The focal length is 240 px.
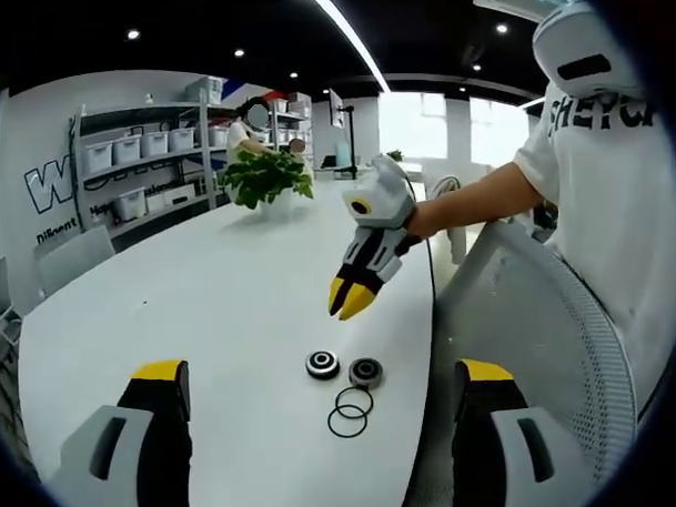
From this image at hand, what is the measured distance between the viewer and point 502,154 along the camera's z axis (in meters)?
4.331

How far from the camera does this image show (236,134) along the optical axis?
1376 millimetres

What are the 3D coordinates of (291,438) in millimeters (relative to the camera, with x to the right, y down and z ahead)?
(-48, 197, 189)

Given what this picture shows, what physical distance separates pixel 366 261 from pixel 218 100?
3023mm

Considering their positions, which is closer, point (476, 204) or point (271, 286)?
point (476, 204)

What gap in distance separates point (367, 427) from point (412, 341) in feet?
0.508

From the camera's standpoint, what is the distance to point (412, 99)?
462.0 cm

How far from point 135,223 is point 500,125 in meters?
6.962

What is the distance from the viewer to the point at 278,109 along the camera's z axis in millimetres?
3271

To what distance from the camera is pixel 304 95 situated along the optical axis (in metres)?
4.243

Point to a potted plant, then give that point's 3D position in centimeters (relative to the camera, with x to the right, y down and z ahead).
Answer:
(264, 179), at (-28.0, -28.7, 84.1)

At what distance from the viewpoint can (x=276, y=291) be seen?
18.07 inches

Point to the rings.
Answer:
(350, 411)

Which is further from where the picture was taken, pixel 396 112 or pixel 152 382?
pixel 396 112

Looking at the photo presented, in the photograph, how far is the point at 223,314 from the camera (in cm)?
38.8

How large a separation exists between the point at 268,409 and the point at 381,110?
20.129 feet

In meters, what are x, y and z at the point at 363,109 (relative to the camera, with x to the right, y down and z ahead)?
(0.660, -3.623, 5.082)

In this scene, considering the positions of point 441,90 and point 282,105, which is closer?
point 282,105

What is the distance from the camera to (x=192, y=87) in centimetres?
189.7
